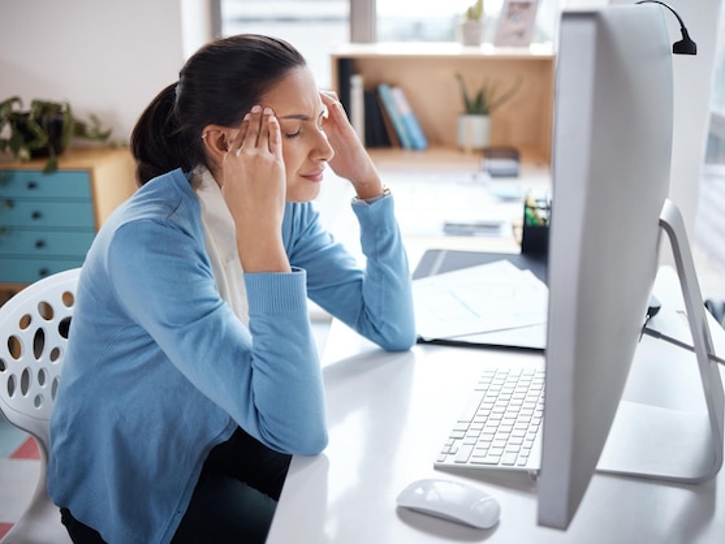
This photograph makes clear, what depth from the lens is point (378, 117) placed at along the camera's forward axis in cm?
311

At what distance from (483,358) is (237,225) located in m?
0.45

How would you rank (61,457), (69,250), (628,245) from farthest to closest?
(69,250) → (61,457) → (628,245)

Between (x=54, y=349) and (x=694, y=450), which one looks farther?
(x=54, y=349)

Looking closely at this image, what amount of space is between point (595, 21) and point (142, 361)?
0.83 metres

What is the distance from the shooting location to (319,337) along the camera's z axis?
2.64 metres

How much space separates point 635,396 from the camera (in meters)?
1.17

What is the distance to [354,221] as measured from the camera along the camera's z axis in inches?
81.2

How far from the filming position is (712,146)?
240 cm

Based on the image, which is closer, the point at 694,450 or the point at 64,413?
the point at 694,450

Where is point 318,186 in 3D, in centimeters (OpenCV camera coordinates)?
(-7, -13, 131)

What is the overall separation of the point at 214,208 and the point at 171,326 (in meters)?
0.25

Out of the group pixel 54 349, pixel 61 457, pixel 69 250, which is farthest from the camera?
pixel 69 250

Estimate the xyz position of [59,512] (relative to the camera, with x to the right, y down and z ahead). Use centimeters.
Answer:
(-47, 37, 130)

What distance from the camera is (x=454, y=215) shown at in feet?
7.51

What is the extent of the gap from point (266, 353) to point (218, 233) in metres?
0.28

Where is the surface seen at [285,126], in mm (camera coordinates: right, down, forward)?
(-109, -207, 1207)

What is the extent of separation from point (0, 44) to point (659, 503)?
2.88 meters

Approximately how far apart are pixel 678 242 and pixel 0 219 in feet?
8.10

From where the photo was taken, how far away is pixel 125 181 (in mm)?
2997

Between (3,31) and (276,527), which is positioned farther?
(3,31)

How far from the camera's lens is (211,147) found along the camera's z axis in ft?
4.04

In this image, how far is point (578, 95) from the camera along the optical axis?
557 millimetres
